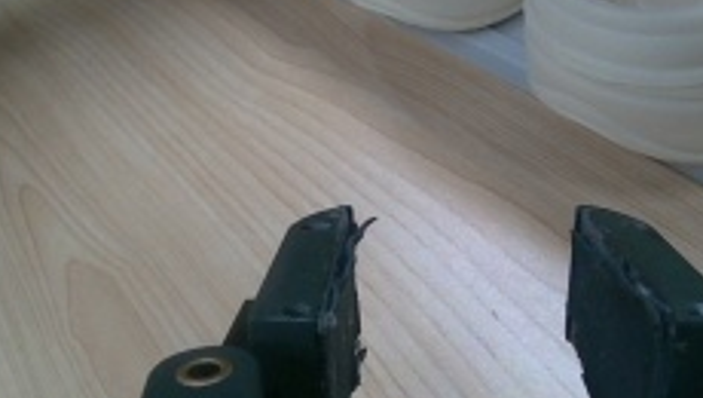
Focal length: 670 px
- Estimate depth: point 484,68. Answer in millimetres. Answer in JSON.
- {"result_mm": 247}
- Estimate depth: point 181,81. Answer in millimetres. Answer in JSON.
- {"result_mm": 308}
- Estimate depth: point 102,347. Answer in millimetres. Answer in JSON.
- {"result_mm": 238}
- Estimate depth: point 142,68. Answer in millimetres. Answer in JSON.
- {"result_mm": 323}
- Estimate depth: point 71,185. Answer in millimetres. Answer in JSON.
- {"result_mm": 294}
